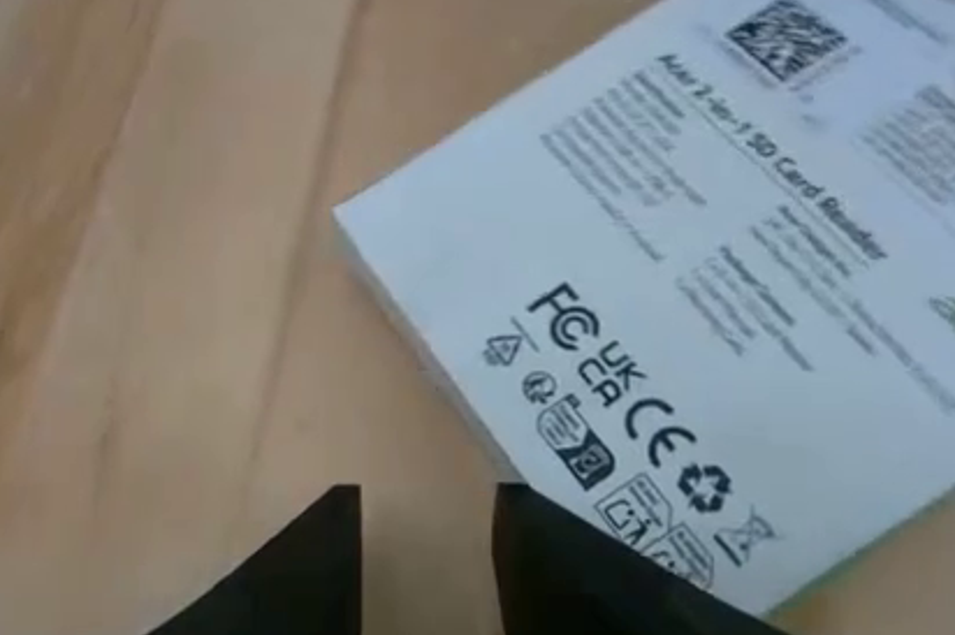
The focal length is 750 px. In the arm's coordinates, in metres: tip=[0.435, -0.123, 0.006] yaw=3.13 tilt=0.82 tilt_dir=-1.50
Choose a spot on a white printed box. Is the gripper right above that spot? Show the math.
White printed box: pixel (728, 267)
Spot straight below the gripper: (437, 538)
Error right in the image ~ 0.046 m
Error up in the image ~ 0.036 m
Image right, in the arm's axes = (cos(yaw), sin(yaw)) = (cos(3.13), sin(3.13)) = (-1.000, 0.012)
Image up, in the arm's axes = (-sin(yaw), cos(yaw)) = (-0.012, -1.000)
Move = error right * image right + error up * image up = 0.046 * (-1.000, 0.012) + 0.036 * (-0.012, -1.000) = (-0.046, -0.035) m
Goal = tip + move = (0.435, -0.123) + (-0.046, -0.035) = (0.389, -0.158) m
Length of the move = sqrt((-0.046)**2 + (-0.035)**2) = 0.058 m
Lined up (within 0.02 m)? 0.058 >= 0.02, so no
